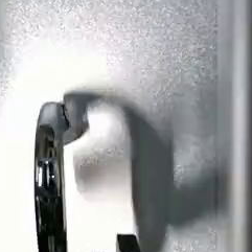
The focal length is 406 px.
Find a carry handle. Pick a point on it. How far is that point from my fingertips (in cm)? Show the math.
Where the fingertips would meet: pixel (52, 250), depth ≈ 15.6 cm
Carry handle: pixel (48, 181), depth ≈ 14.7 cm
Ahead = object depth - fingertip depth = 14.7 - 15.6 = -0.9 cm
Right of the fingertips ≈ -0.1 cm
Down from the fingertips ≈ -2.8 cm
Distance = sqrt(ahead^2 + right^2 + down^2) = sqrt((-0.9)^2 + (-0.1)^2 + (-2.8)^2) = 2.9 cm
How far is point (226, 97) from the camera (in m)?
0.150
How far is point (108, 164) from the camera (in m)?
0.176
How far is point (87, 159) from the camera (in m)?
0.180
